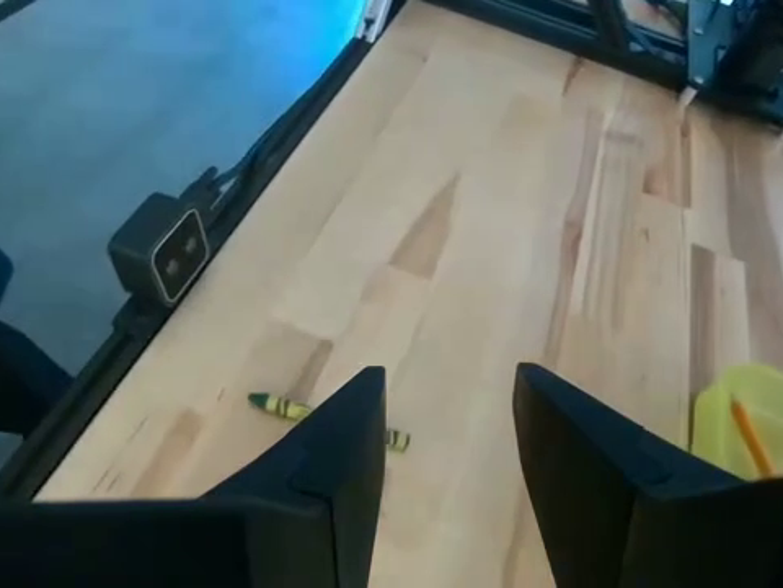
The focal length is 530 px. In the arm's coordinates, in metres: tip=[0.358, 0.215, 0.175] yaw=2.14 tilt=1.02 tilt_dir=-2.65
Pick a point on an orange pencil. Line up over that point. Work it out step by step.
Orange pencil: at (752, 441)
Where the gripper would land: (375, 567)
Error right in the image: about 0.232 m
Error up in the image: about 0.076 m
Image right, in the arm's axes = (cos(yaw), sin(yaw)) = (cos(2.14), sin(2.14)) = (-0.539, 0.842)
Image up, in the arm's axes = (-sin(yaw), cos(yaw)) = (-0.842, -0.539)
Move = error right * image right + error up * image up = 0.232 * (-0.539, 0.842) + 0.076 * (-0.842, -0.539) = (-0.189, 0.154) m
Goal = tip + move = (0.358, 0.215) + (-0.189, 0.154) = (0.169, 0.369) m
Length of the move = sqrt((-0.189)^2 + 0.154^2) = 0.244 m
Lined up to begin with (within 0.02 m)? 0.244 >= 0.02, so no
